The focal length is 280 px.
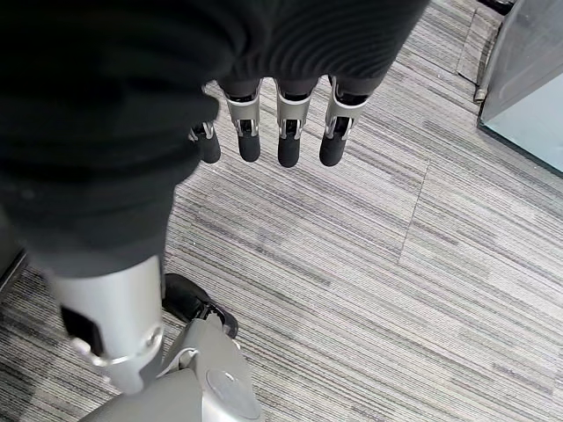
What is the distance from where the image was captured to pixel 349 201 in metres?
0.64

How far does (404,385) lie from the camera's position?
1.842 feet

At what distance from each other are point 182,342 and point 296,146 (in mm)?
289

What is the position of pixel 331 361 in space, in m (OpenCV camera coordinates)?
(0.127, 0.275, 0.555)

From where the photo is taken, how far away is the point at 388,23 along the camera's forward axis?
0.220ft

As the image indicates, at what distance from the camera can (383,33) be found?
0.07 m

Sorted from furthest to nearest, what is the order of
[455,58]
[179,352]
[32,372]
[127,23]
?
[455,58], [32,372], [179,352], [127,23]

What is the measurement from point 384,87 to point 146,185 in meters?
0.84

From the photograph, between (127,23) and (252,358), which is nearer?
(127,23)

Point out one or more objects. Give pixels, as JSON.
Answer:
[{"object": "grey cabinet", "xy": [528, 79]}]

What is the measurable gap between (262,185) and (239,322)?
29.5 centimetres

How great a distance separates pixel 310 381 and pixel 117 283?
1.887 ft

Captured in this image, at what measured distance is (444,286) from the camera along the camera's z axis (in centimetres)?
62.2

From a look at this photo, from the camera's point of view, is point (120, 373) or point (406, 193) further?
point (406, 193)

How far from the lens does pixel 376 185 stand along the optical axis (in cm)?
66.2

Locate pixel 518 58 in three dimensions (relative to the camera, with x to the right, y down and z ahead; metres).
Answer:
(0.659, -0.437, 0.718)

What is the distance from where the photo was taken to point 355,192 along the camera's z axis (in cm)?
65.0

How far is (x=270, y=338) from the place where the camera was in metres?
0.55
